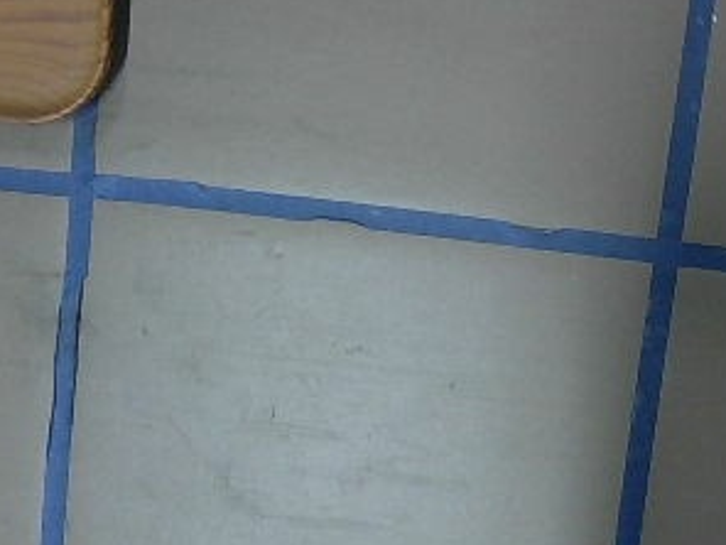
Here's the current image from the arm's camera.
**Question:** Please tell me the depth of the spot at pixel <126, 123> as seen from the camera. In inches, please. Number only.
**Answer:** 18.6

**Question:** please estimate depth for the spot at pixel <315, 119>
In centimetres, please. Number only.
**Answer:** 46.0

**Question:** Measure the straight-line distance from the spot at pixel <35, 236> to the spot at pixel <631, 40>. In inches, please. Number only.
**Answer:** 10.1

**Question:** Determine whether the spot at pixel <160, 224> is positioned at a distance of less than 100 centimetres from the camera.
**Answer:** Yes

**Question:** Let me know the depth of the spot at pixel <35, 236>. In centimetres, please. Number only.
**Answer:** 48.4

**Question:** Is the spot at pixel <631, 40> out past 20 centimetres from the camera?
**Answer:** Yes

